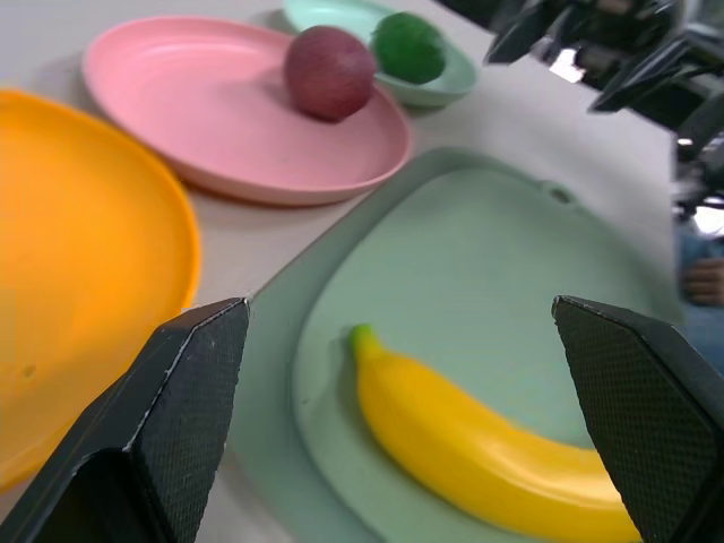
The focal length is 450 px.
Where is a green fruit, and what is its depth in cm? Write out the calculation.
Pixel: (408, 45)
Edge pixels: (374, 35), (445, 59)
Span in pixels = sqrt((445 - 374)**2 + (59 - 35)**2) = 75 px
Actual span ~ 6.7 cm
Distance = focal length * actual span / span in pixels = 450 * 6.7 / 75 = 40.2 cm
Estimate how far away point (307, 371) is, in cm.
17.3
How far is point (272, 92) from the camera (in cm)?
31.8
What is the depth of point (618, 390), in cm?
7.6
